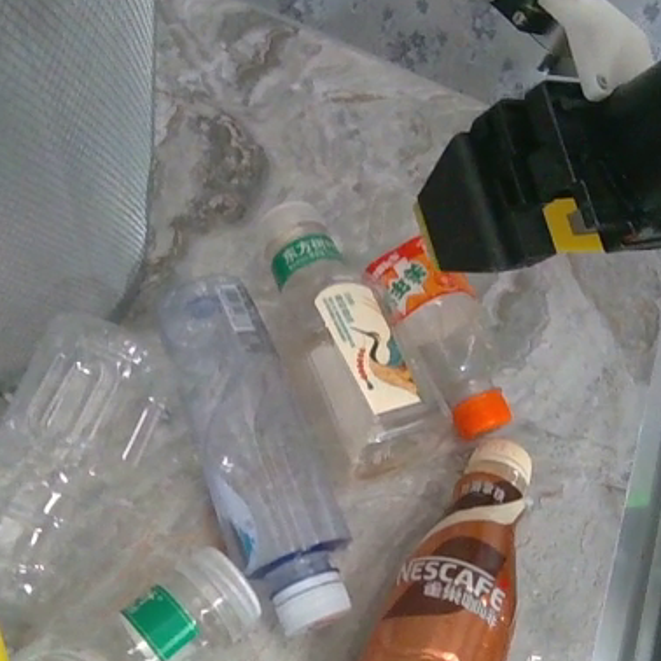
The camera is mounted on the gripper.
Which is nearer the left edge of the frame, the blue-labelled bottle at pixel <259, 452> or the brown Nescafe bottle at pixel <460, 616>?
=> The blue-labelled bottle
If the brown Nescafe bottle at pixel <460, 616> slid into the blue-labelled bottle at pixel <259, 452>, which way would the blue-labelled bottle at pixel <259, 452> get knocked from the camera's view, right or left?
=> Left
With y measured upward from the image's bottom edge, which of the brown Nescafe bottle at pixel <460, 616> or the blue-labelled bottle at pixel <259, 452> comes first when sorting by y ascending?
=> The brown Nescafe bottle
